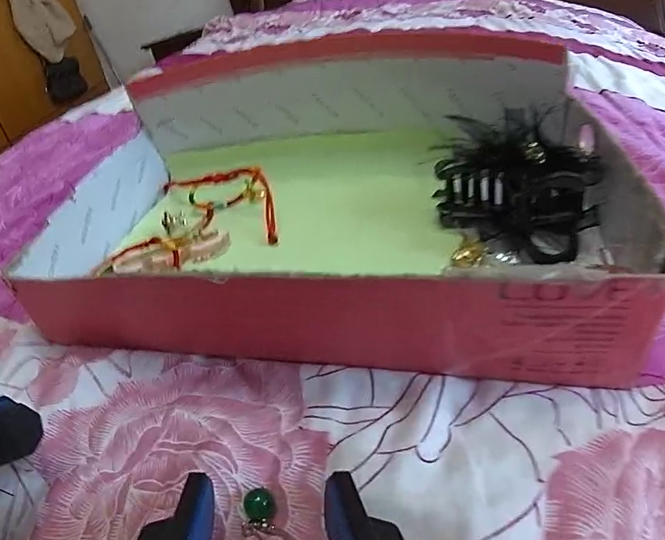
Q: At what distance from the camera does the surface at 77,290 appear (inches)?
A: 5.9 in
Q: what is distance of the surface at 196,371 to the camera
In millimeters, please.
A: 162 mm
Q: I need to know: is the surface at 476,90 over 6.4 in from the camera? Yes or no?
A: yes
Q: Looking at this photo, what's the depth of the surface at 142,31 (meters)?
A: 1.933 m
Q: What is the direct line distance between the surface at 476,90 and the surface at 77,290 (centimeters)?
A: 22.1 cm
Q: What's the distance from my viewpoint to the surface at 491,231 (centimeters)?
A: 19.5 cm
